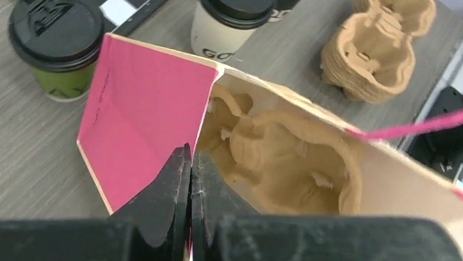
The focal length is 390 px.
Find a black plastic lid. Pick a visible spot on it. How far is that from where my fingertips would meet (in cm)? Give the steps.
Where the fingertips would meet: at (189, 157), depth ≈ 14.9 cm
Black plastic lid: at (56, 19), depth ≈ 35.8 cm
Ahead = object depth − fingertip depth = 35.8 − 14.9 = 20.9 cm
Right of the fingertips ≈ -12.5 cm
Down from the fingertips ≈ -10.1 cm
Total distance = √(ahead² + right² + down²) = √(20.9² + (-12.5)² + (-10.1)²) = 26.4 cm
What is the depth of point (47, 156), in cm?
42.4
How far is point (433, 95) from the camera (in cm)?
58.9
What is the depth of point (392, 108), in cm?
56.2
